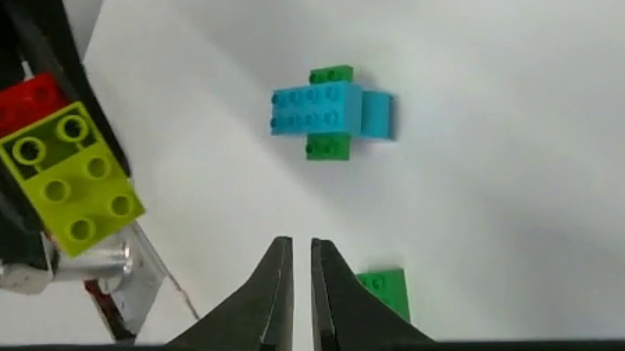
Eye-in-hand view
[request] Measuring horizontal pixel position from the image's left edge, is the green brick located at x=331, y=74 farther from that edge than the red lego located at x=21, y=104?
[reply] Yes
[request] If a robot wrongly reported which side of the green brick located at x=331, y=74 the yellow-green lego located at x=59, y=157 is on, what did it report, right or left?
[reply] Right
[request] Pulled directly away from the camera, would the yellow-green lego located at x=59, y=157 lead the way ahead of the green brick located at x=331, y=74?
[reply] No
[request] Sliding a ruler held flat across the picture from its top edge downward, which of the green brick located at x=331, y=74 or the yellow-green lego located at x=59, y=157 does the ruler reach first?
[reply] The green brick
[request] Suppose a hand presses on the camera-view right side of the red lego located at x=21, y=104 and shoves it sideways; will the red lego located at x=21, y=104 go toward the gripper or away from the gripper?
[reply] Away from the gripper
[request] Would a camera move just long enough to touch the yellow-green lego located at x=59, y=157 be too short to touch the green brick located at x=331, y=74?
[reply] Yes
